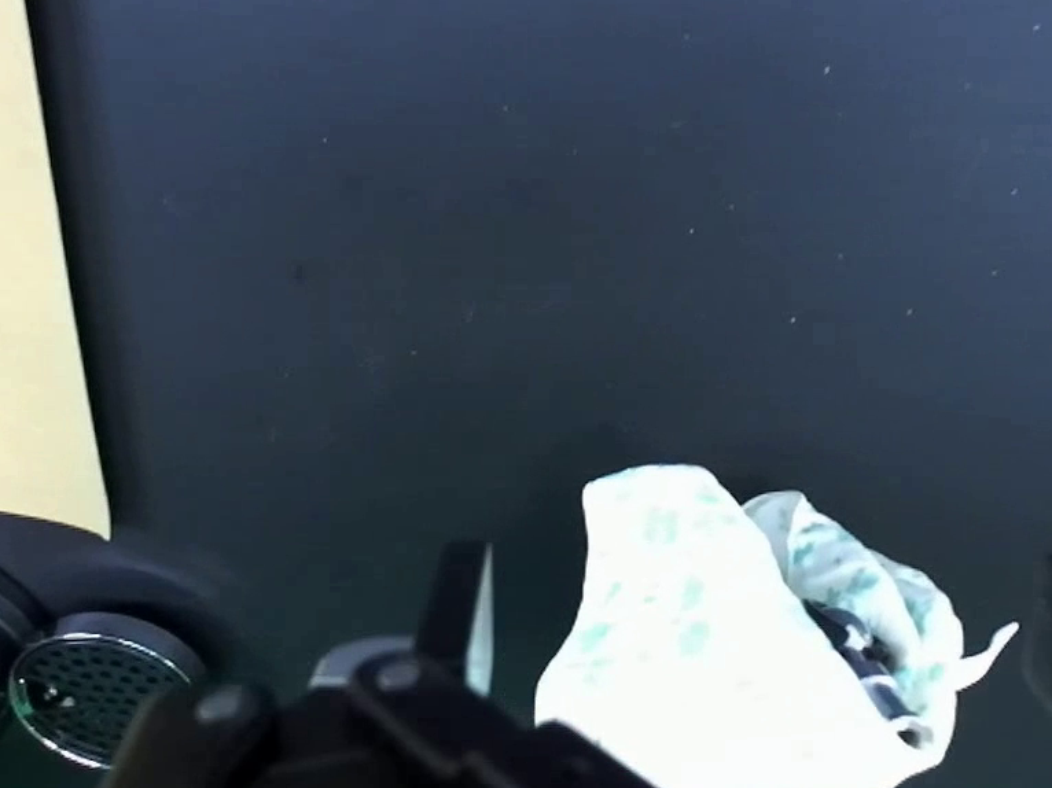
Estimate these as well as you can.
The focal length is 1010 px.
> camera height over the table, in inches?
14.2
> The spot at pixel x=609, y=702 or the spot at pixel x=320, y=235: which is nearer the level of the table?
spot at pixel x=320, y=235
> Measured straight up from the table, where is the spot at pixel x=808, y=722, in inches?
7.3
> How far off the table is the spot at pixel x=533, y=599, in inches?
0.0
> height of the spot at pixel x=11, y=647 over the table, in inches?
0.6
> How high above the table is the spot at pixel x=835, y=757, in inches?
7.5
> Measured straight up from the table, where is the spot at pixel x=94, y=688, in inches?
1.0
